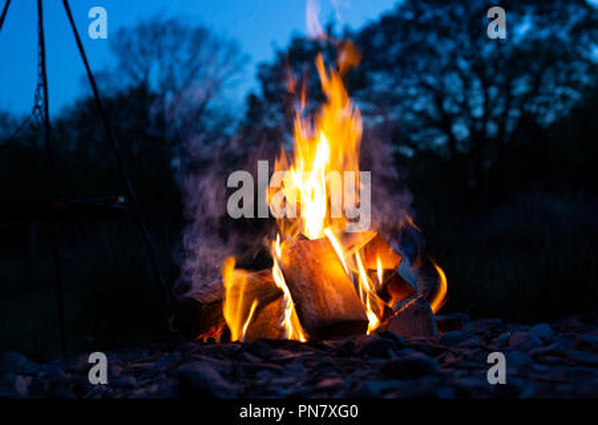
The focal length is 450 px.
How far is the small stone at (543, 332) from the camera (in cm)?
256.6
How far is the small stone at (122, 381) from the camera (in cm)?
220.0
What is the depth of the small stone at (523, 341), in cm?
236.7
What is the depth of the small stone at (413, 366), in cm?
194.8
